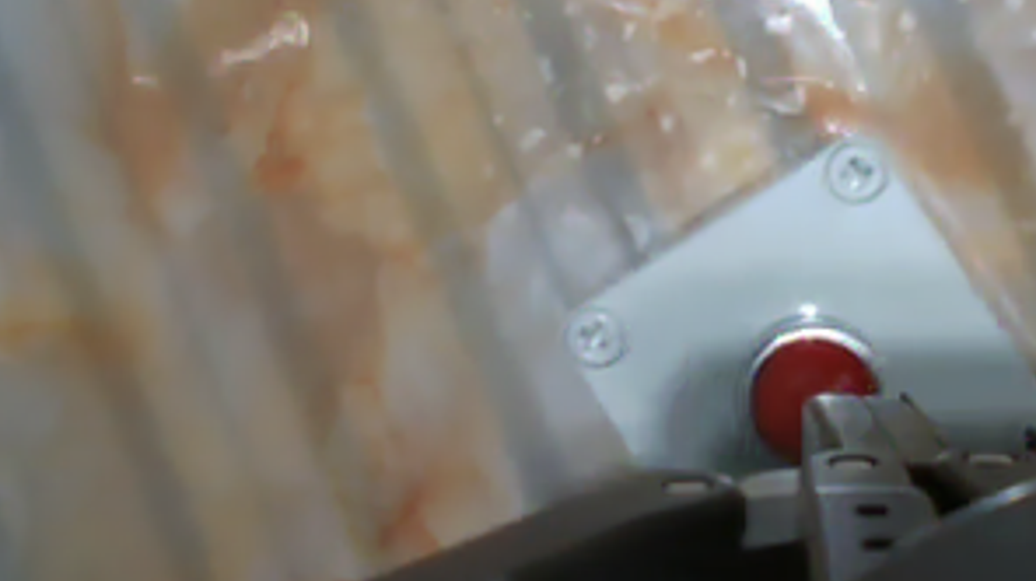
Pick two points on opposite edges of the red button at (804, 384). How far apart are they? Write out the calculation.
True size ≈ 2.2 cm
Edge pixels: (758, 423), (852, 345)
Size in the image = sqrt((852 - 758)^2 + (423 - 345)^2) = 122 px
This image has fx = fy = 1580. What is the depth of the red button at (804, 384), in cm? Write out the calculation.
Depth = focal length * true size / size in the image = 1580 * 2.2 / 122 = 28.5 cm
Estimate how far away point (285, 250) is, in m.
0.399
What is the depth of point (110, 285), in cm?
40.2
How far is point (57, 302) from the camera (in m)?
0.404
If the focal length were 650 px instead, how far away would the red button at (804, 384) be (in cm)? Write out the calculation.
Depth = focal length * true size / size in the image = 650 * 2.2 / 122 = 11.7 cm
